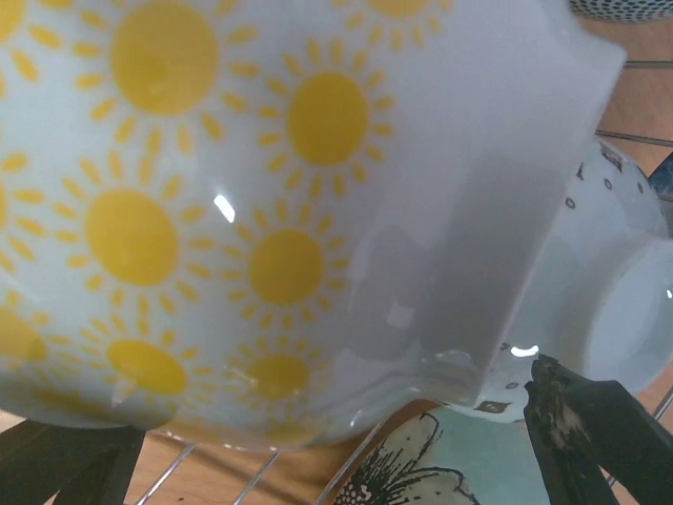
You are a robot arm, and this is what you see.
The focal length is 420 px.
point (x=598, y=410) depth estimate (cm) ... 7.1
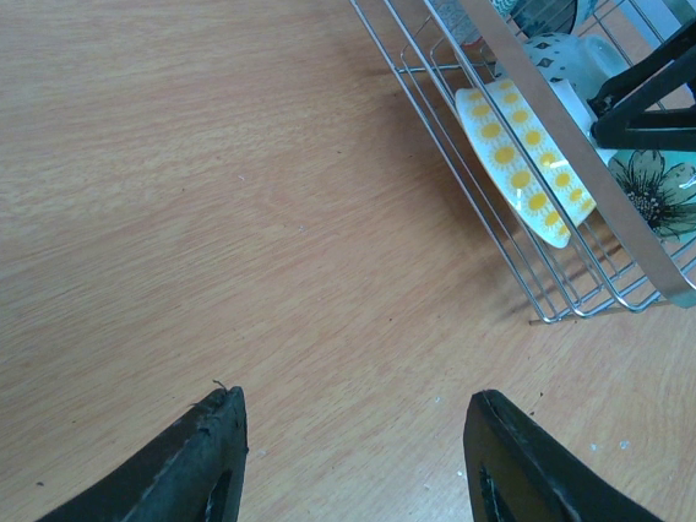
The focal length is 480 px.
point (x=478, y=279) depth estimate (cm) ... 31.4
